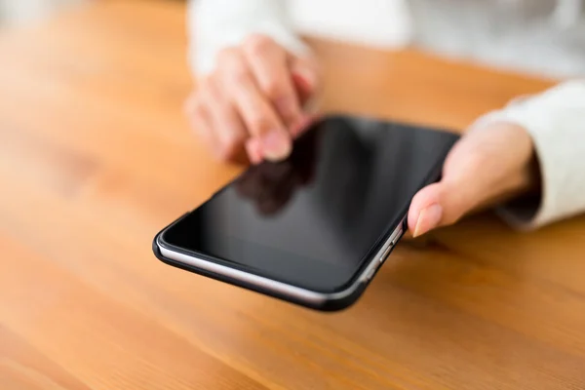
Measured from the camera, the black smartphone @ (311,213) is 40.9 centimeters away.
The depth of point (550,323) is 38.3 centimeters.
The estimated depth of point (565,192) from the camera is 42.2 centimeters.
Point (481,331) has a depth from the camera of 37.9 centimeters.
